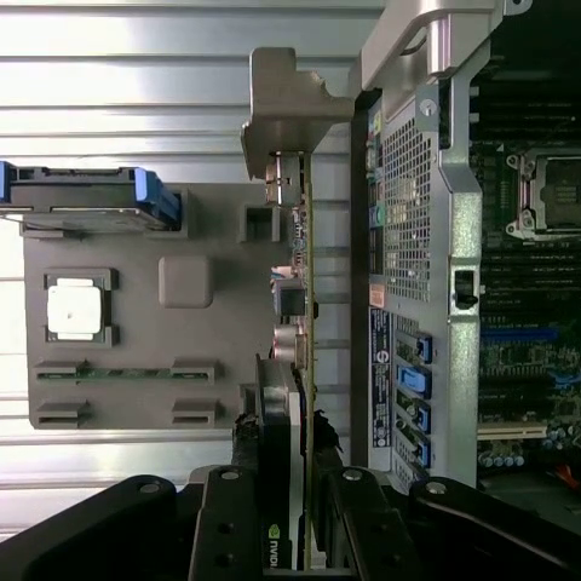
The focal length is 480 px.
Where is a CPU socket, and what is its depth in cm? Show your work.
Pixel: (569, 187)
Opposite edges: (566, 148), (566, 239)
Size in pixels = 239 - 148 = 91 px
Physical size ≈ 7.4 cm
Depth = focal length × physical size / size in pixels = 480 × 7.4 / 91 = 39.0 cm
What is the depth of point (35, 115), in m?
0.394
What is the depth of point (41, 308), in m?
0.391
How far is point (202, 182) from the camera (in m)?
0.400
